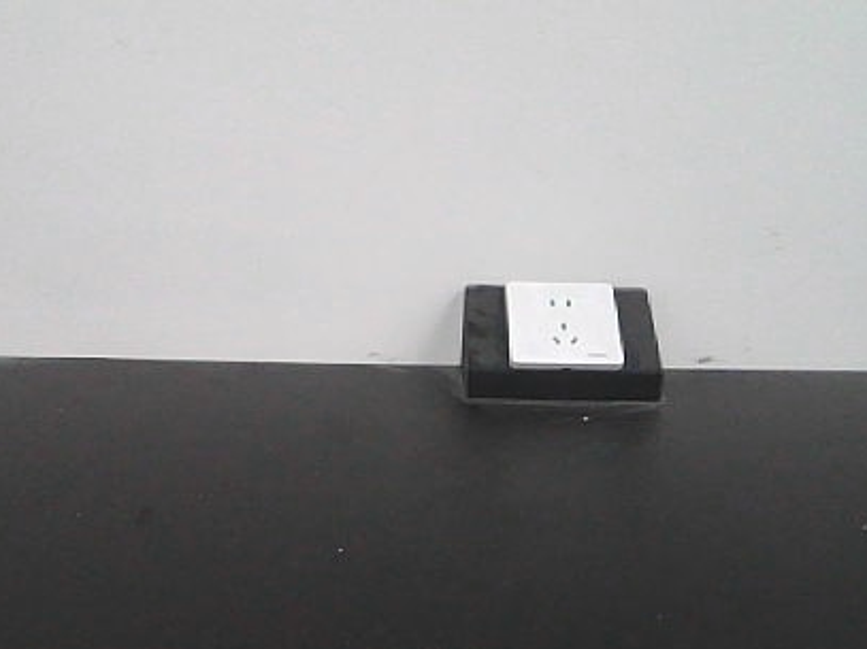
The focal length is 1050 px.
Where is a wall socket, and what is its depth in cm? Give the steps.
Position in the image: (559, 324)
Edges: (508, 326), (618, 326)
Size in pixels = 618 − 508 = 110 px
True size ≈ 8.6 cm
Distance = focal length × true size ÷ size in pixels = 1050 × 8.6 ÷ 110 = 82.1 cm
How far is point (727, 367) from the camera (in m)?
0.881
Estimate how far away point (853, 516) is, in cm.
60.9
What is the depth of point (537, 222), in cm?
83.2
